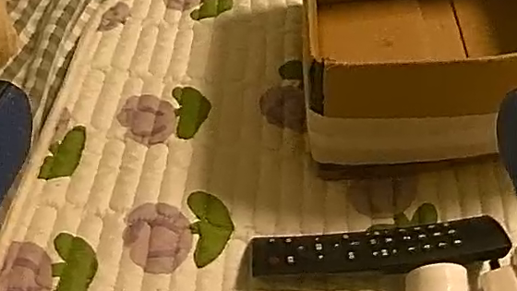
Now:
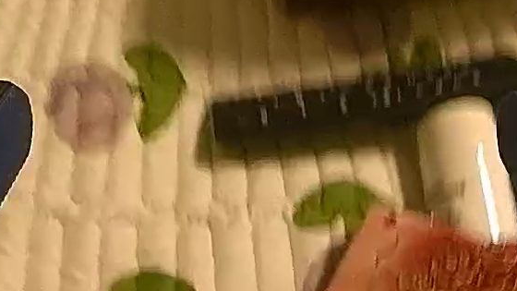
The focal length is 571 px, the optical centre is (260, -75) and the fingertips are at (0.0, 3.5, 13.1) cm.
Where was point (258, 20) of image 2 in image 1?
[296, 179]
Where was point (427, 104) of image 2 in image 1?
[416, 262]
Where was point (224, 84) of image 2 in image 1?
[264, 229]
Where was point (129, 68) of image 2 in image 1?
[191, 211]
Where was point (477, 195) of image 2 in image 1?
out of view
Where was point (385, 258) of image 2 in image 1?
out of view
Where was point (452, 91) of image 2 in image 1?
[437, 249]
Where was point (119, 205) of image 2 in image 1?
out of view
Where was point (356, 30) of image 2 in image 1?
[372, 193]
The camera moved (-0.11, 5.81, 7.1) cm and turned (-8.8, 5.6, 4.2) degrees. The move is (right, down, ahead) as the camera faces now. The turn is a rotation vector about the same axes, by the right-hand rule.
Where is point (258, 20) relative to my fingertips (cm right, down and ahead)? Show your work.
In image 1: (296, 179)
Lens distortion: too large to triangulate
Depth ≈ 28.6 cm
Right of the camera = (x − centre x) × depth ÷ focal length = (258 − 260) × 28.6 ÷ 571 = -0.1 cm
Down from the camera = (y − centre y) × depth ÷ focal length = (20 − (-75)) × 28.6 ÷ 571 = 4.8 cm
From the fingertips = (right, down, depth) − fingertips = (-0.1, 4.8, 28.6) − (0.0, 3.5, 13.1) = (-0.1, 1.3, 15.5) cm
Between the fingers? no
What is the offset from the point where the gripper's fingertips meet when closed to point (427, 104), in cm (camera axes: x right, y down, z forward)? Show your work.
In image 1: (416, 262)
Lens distortion: too large to triangulate
Depth ≈ 22.5 cm
Right of the camera ≈ 7.1 cm
Down from the camera ≈ 7.6 cm
From the fingertips = (right, down, depth) − fingertips = (7.1, 7.6, 22.5) − (0.0, 3.5, 13.1) = (7.1, 4.1, 9.4) cm
Between the fingers? no
